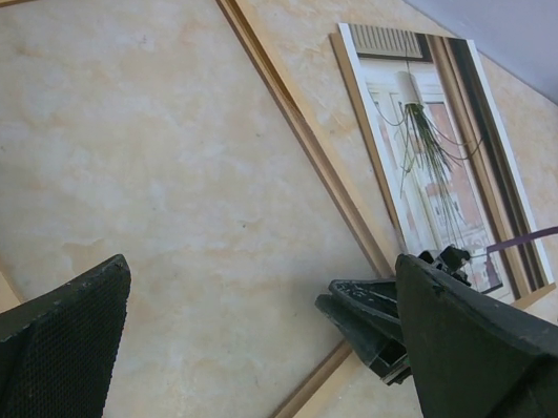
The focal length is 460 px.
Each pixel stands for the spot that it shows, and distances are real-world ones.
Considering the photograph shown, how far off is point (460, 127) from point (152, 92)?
1.477ft

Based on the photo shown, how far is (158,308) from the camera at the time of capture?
353 mm

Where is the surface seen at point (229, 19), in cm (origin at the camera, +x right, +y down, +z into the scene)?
(-5.2, -19.6, 46.6)

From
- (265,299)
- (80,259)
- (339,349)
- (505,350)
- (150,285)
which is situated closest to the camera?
(505,350)

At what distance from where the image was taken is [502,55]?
0.78m

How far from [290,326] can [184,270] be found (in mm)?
114

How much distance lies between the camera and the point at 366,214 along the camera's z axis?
0.50m

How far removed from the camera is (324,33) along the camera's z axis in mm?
546

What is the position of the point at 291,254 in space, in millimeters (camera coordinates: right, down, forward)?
(11, 44, 438)

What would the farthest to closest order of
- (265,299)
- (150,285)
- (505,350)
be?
(265,299) > (150,285) > (505,350)

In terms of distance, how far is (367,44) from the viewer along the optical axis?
1.912ft

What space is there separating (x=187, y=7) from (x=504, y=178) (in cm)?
51.2

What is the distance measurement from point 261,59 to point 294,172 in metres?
0.12

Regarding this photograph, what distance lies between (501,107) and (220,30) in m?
0.51

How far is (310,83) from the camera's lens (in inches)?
20.17

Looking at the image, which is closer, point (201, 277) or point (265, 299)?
point (201, 277)

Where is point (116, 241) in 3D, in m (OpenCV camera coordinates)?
(-0.127, 0.025, 0.348)

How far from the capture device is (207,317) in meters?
0.38

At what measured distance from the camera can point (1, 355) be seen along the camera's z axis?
7.3cm

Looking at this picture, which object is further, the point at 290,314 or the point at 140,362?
the point at 290,314

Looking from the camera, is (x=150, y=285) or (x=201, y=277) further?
(x=201, y=277)

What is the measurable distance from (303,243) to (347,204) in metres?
0.08

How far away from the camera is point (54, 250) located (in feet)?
1.05
